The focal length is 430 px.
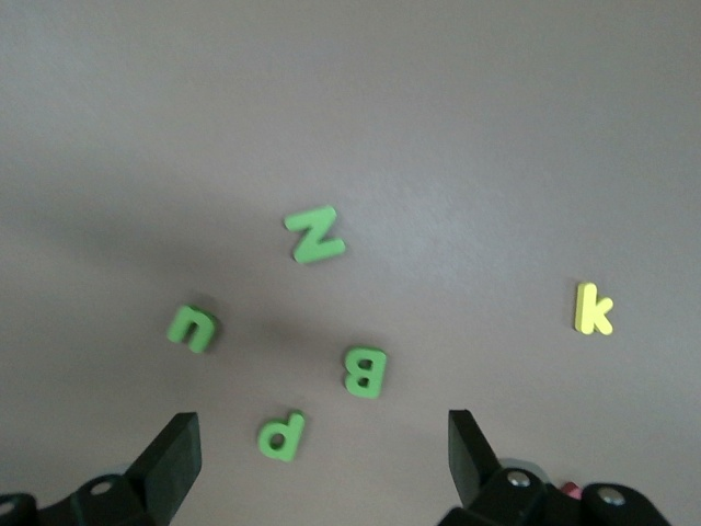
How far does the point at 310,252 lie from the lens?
25.8 cm

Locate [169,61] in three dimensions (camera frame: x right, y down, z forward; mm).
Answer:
(-109, -120, 249)

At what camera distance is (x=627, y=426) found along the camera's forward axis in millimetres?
290

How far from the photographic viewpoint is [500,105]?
0.872 ft

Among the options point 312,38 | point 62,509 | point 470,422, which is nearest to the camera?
point 62,509

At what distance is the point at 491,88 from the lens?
0.868ft

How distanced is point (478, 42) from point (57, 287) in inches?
11.78

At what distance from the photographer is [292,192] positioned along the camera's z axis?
261 millimetres

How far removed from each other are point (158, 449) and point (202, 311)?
14.3 centimetres

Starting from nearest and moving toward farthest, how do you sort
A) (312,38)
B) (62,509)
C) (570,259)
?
(62,509), (312,38), (570,259)

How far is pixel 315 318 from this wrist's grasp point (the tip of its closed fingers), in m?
0.109

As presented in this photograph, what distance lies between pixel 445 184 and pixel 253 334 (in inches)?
6.04

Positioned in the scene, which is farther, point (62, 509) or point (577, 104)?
point (577, 104)

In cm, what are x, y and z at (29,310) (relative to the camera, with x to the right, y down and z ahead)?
(-19.7, 2.8, 25.5)

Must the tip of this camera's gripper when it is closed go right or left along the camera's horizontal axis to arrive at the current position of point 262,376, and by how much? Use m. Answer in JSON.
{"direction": "left", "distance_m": 0.047}

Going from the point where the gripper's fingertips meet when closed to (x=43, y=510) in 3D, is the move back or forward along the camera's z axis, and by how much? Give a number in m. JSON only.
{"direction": "back", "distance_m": 0.061}

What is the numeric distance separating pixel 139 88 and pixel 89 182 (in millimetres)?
64

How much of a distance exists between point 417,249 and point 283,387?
0.123m

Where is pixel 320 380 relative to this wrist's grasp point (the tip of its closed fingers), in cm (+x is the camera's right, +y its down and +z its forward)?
(-1.0, 1.5, 10.8)

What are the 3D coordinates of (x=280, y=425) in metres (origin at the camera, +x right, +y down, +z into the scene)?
(-0.045, 0.101, 0.265)

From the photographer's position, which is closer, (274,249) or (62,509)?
(62,509)

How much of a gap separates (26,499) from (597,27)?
352 mm

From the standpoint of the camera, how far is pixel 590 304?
273 millimetres

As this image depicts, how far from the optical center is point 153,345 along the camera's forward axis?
0.862 feet

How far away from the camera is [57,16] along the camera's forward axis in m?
0.243

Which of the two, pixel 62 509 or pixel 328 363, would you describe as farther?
pixel 328 363

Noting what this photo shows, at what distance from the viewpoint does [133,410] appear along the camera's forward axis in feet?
0.869
